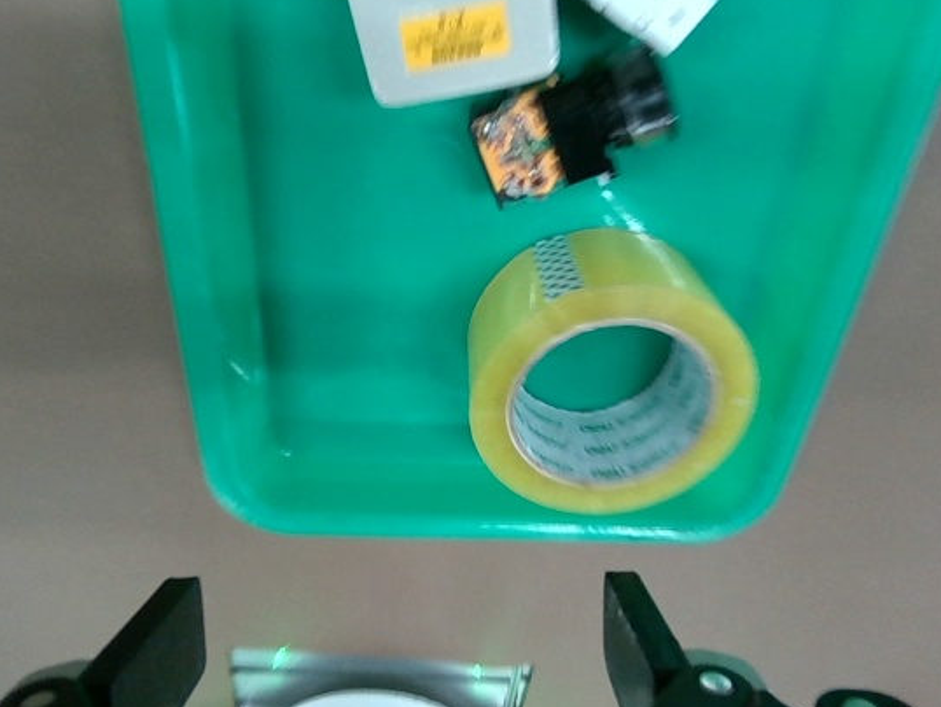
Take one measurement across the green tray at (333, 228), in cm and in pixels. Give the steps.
Physical size ≈ 26.4 cm
Edges: (160, 222), (889, 222)
Size in pixels = 889 − 160 = 729 px
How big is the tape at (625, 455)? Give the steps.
Physical size ≈ 12.0 cm
Edges: (509, 263), (685, 489)
Size in pixels = √((685 − 509)² + (489 − 263)²) = 286 px
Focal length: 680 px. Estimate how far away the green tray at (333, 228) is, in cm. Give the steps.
Distance = focal length × physical size ÷ size in pixels = 680 × 26.4 ÷ 729 = 24.6 cm
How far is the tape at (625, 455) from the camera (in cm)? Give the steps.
Distance = focal length × physical size ÷ size in pixels = 680 × 12.0 ÷ 286 = 28.5 cm
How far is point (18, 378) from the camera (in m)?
0.311
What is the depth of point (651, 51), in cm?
21.3
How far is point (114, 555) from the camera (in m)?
0.376
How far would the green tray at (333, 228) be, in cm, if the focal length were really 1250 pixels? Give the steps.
Distance = focal length × physical size ÷ size in pixels = 1250 × 26.4 ÷ 729 = 45.3 cm
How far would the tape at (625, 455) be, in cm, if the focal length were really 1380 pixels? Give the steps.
Distance = focal length × physical size ÷ size in pixels = 1380 × 12.0 ÷ 286 = 57.9 cm
